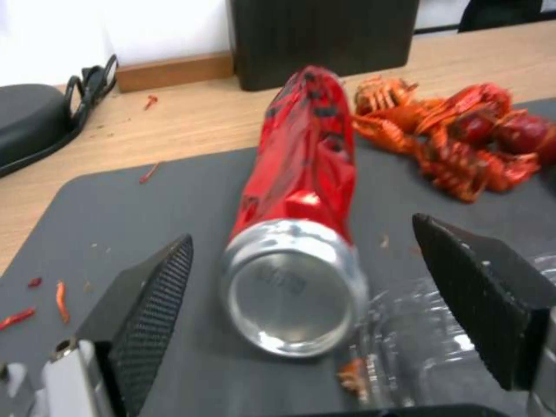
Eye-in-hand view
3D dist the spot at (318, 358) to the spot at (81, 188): 21.3 cm
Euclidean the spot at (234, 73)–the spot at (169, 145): 15.7 cm
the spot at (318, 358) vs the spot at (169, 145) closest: the spot at (318, 358)
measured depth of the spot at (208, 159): 24.2 cm
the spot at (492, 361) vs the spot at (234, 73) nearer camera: the spot at (492, 361)
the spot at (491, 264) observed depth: 8.3 cm
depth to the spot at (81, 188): 22.6 cm
